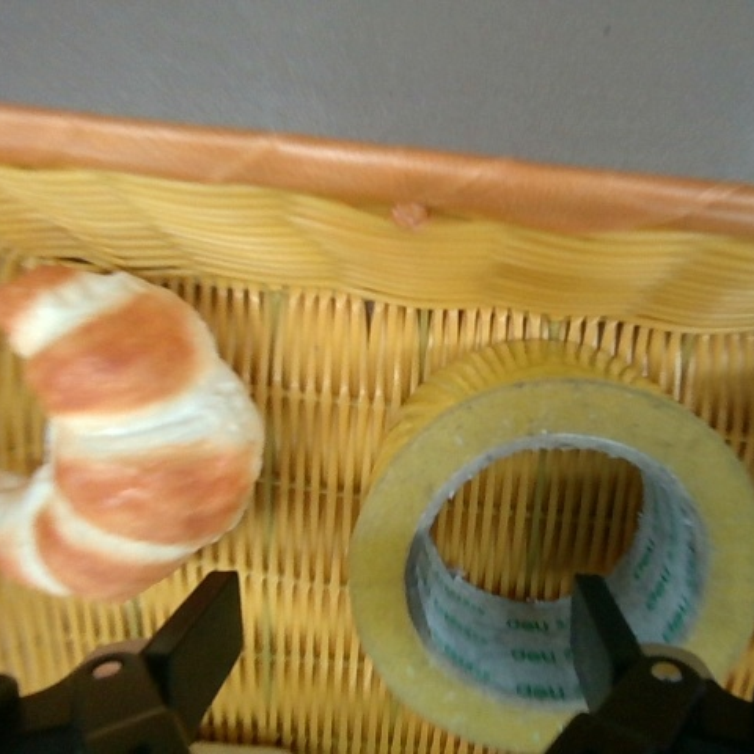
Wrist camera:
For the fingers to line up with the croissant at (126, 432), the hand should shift 6.9cm left.
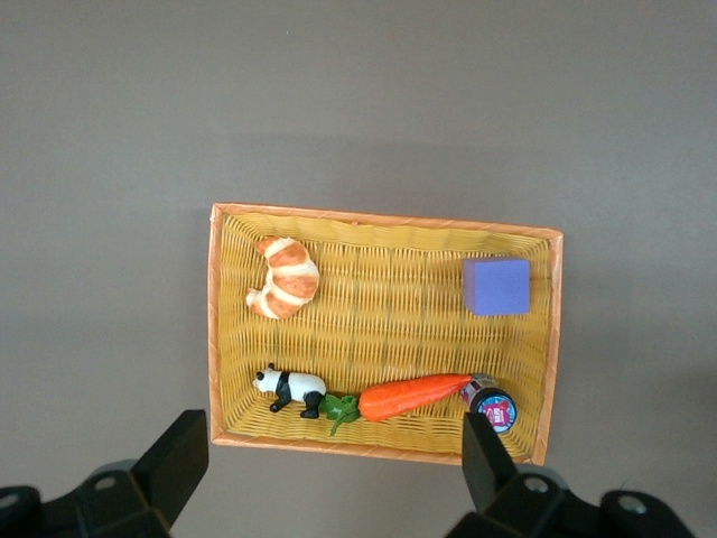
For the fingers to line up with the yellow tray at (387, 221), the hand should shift 3.7cm right.
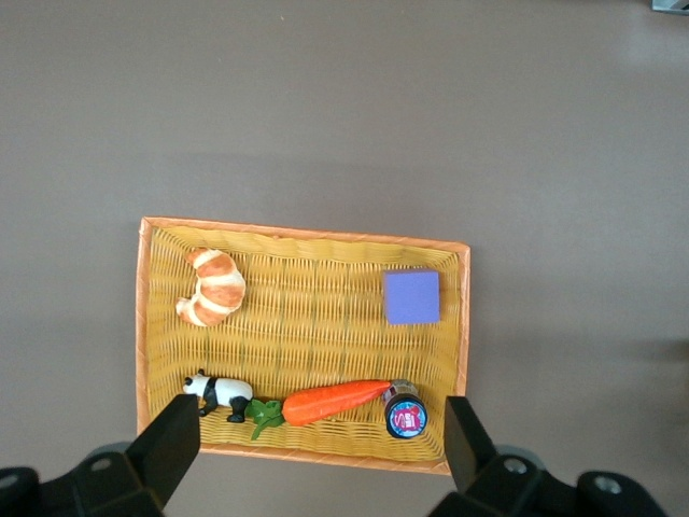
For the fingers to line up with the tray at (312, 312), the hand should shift 3.7cm left.
